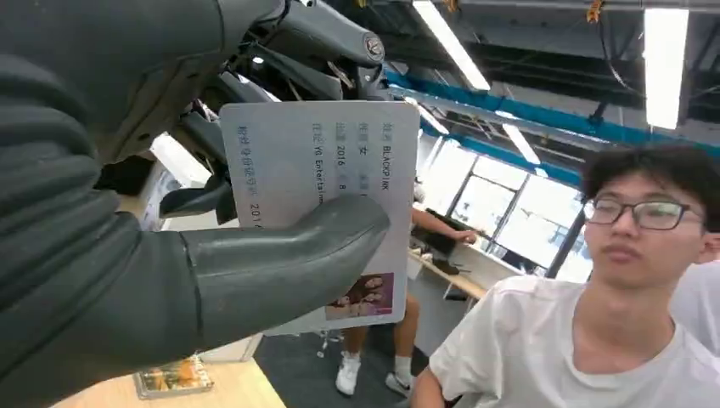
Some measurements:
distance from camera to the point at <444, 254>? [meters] 2.725 m.
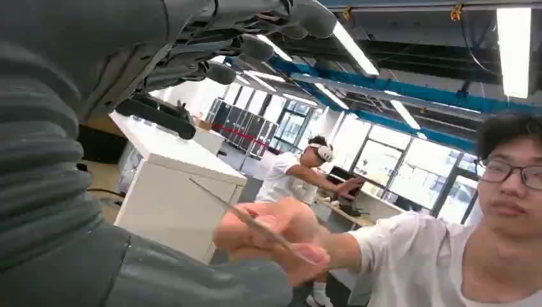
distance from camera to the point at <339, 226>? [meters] 2.517 m.
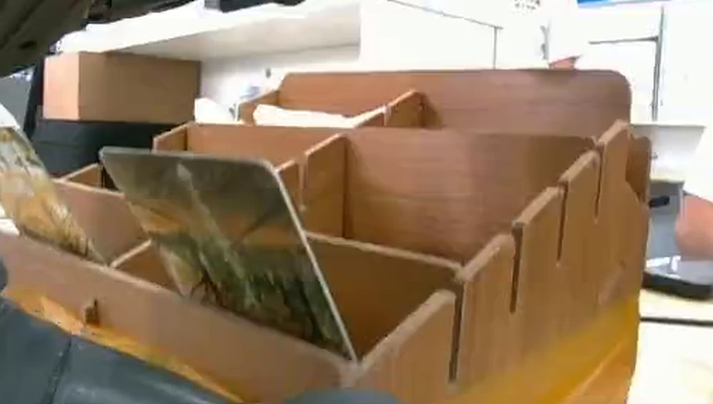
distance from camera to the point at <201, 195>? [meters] 0.121 m.
